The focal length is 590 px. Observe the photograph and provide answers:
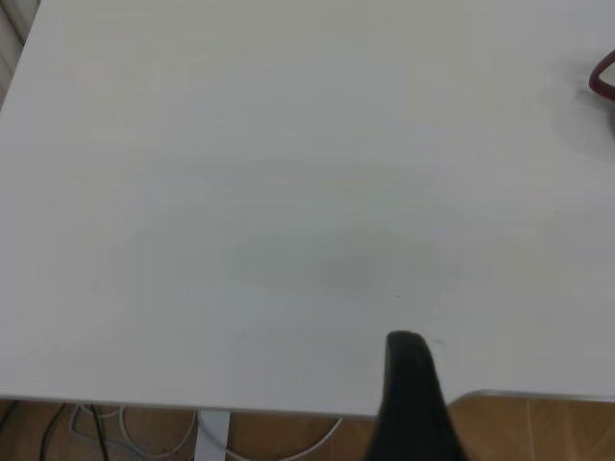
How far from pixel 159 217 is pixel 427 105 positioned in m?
0.28

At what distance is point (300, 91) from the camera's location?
0.58 meters

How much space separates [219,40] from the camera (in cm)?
61.2

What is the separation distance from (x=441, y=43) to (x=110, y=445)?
1087 millimetres

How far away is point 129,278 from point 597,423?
1.09 m

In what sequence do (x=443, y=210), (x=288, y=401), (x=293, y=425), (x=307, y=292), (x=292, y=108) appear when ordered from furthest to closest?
1. (x=293, y=425)
2. (x=292, y=108)
3. (x=443, y=210)
4. (x=307, y=292)
5. (x=288, y=401)

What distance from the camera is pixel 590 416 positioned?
1.23m

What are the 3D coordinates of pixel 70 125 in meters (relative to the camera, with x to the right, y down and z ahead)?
(-0.232, -0.107, 0.566)

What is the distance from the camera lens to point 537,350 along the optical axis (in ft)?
1.55

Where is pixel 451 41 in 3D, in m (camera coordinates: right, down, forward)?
(0.141, -0.202, 0.610)

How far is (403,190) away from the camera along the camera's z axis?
0.54 meters

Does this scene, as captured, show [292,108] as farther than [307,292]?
Yes

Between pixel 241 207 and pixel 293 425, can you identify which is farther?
pixel 293 425

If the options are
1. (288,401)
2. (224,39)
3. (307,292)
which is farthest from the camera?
(224,39)

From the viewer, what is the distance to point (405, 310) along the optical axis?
0.48 metres

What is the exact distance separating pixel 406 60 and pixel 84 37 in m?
0.33

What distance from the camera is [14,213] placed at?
20.66 inches

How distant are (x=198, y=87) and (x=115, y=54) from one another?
97mm

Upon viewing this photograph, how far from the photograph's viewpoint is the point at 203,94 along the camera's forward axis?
582 mm

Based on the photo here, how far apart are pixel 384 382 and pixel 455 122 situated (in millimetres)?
499

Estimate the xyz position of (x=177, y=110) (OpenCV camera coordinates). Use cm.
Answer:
(-13.3, -12.3, 57.4)

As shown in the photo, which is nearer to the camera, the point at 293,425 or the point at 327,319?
the point at 327,319

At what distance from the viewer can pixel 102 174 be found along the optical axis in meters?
0.54
